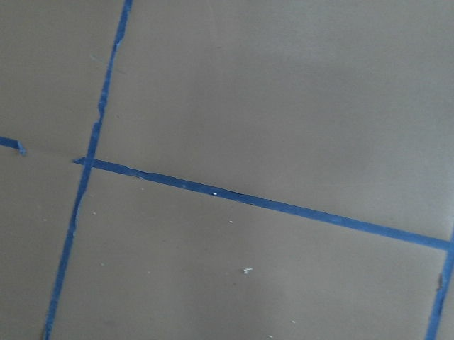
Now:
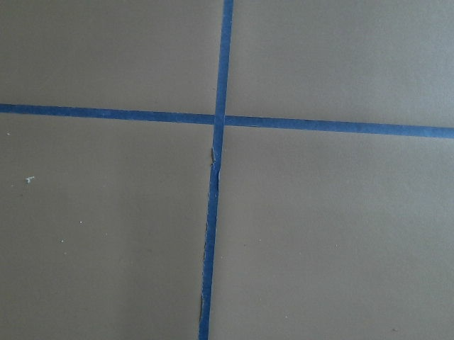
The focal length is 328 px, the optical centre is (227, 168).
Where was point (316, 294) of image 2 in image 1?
out of view
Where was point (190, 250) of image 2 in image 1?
out of view
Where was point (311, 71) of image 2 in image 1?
out of view
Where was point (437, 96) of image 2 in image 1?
out of view
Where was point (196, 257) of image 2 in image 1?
out of view
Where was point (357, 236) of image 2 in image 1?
out of view
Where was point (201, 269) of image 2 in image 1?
out of view
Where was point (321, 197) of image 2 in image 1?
out of view
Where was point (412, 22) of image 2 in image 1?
out of view
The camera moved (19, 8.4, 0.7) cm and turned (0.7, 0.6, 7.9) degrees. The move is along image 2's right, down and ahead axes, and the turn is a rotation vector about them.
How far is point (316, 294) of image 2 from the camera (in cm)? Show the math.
Same point in image 1: out of view, so can't triangulate
Depth: about 32.4 cm
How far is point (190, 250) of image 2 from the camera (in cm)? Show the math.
Same point in image 1: out of view, so can't triangulate
Depth: about 33.5 cm
